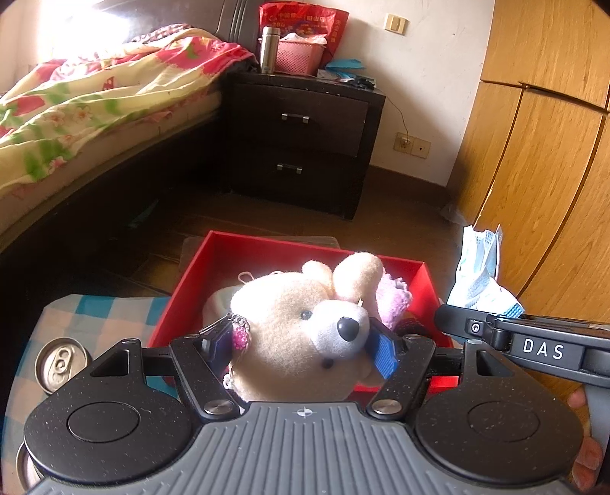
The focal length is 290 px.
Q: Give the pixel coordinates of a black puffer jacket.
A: black puffer jacket not visible
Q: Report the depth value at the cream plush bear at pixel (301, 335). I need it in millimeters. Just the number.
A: 117
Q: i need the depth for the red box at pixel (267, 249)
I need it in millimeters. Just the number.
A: 354
